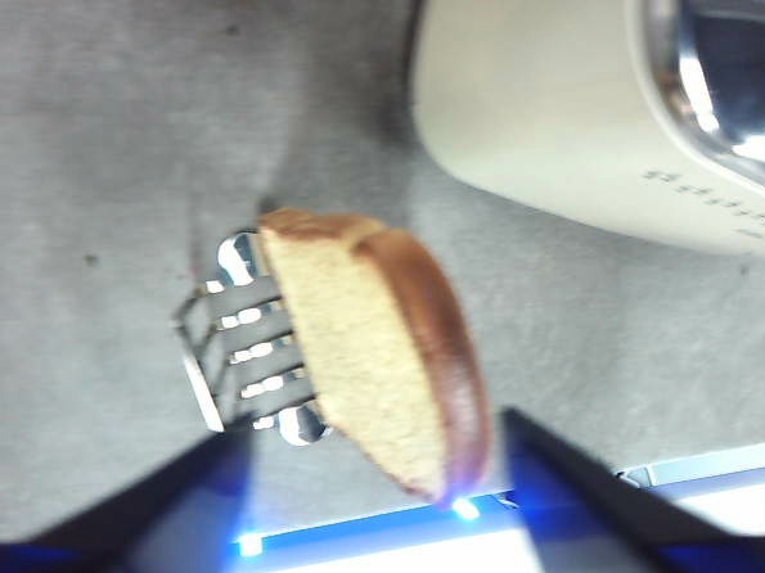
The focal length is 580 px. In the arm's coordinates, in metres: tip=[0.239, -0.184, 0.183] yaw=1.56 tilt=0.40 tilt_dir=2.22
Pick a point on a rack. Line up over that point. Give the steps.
Rack: pixel (235, 348)
Where the gripper would land: (272, 324)
Offset right in the image: about -0.019 m
Offset up in the image: about -0.011 m
Image right, in the arm's axes = (cos(yaw), sin(yaw)) = (cos(1.56), sin(1.56)) = (0.011, 1.000)
Image up, in the arm's axes = (-sin(yaw), cos(yaw)) = (-1.000, 0.011)
Move = offset right * image right + offset up * image up = -0.019 * (0.011, 1.000) + (-0.011) * (-1.000, 0.011) = (0.011, -0.019) m
Target = tip + move = (0.239, -0.184) + (0.011, -0.019) = (0.250, -0.203) m
Distance to move = sqrt(0.011^2 + (-0.019)^2) = 0.022 m
Lined up already (within 0.02 m)? 0.022 >= 0.02, so no
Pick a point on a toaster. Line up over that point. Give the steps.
Toaster: pixel (538, 116)
Where the gripper would land: (272, 324)
Offset right in the image: about 0.072 m
Offset up in the image: about 0.082 m
Image right, in the arm's axes = (cos(yaw), sin(yaw)) = (cos(1.56), sin(1.56)) = (0.011, 1.000)
Image up, in the arm's axes = (-sin(yaw), cos(yaw)) = (-1.000, 0.011)
Move = offset right * image right + offset up * image up = 0.072 * (0.011, 1.000) + 0.082 * (-1.000, 0.011) = (-0.081, 0.073) m
Target = tip + move = (0.239, -0.184) + (-0.081, 0.073) = (0.158, -0.111) m
Distance to move = sqrt((-0.081)^2 + 0.073^2) = 0.109 m
Lined up already (within 0.02 m)? 0.109 >= 0.02, so no
